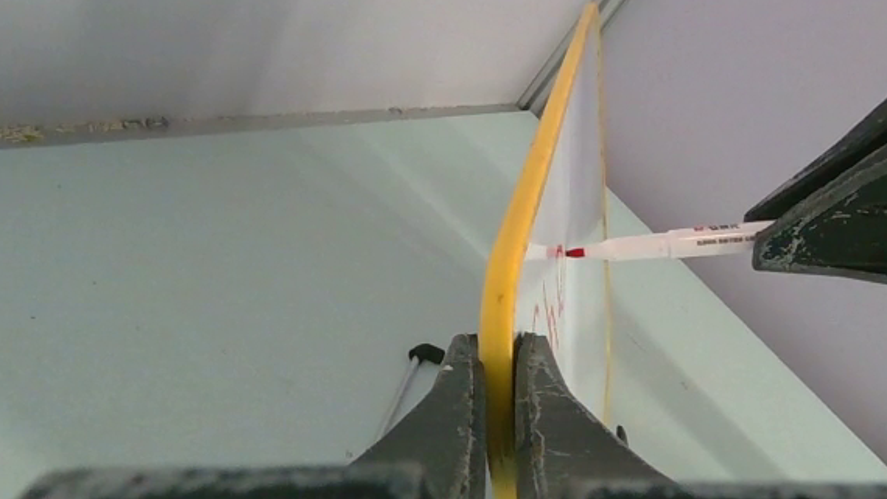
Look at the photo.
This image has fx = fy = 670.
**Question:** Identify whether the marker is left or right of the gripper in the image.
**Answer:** right

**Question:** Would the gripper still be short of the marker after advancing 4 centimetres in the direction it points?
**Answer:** yes

